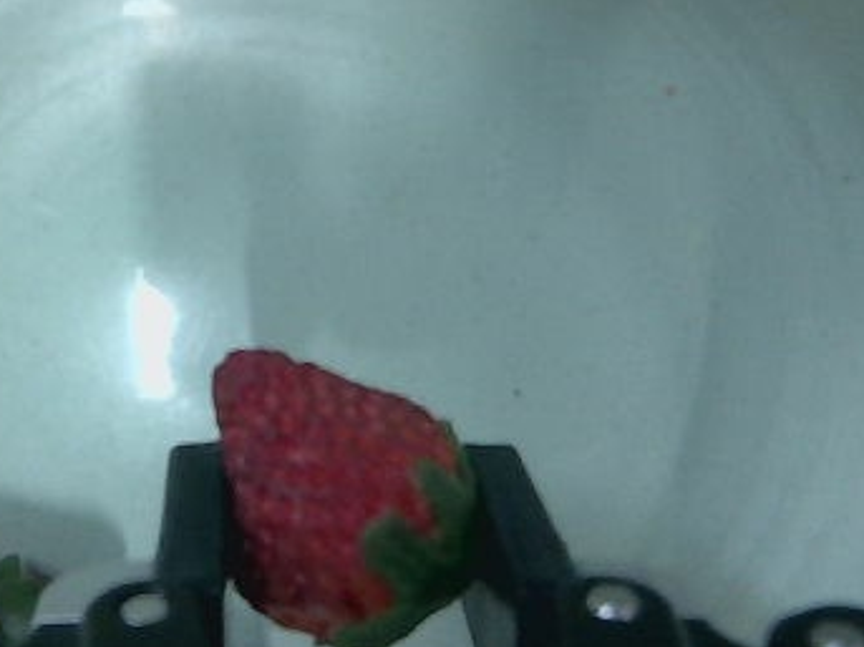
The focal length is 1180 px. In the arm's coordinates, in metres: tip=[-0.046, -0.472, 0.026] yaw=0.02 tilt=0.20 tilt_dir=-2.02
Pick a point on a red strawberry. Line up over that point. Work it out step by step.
Red strawberry: at (353, 487)
Spot straight below the gripper: (349, 517)
Error right in the picture ≈ 0.001 m
Error up in the picture ≈ 0.017 m
Picture right, in the arm's axes = (cos(yaw), sin(yaw)) = (cos(0.02), sin(0.02)) = (1.000, 0.020)
Picture up, in the arm's axes = (-sin(yaw), cos(yaw)) = (-0.020, 1.000)
Move = error right · picture right + error up · picture up = 0.001 · (1.000, 0.020) + 0.017 · (-0.020, 1.000) = (0.001, 0.017) m
New position = tip + move = (-0.046, -0.472) + (0.001, 0.017) = (-0.045, -0.455) m
Length of the move = √(0.001² + 0.017²) = 0.017 m
Lined up already (within 0.02 m)? 0.017 < 0.02, so yes
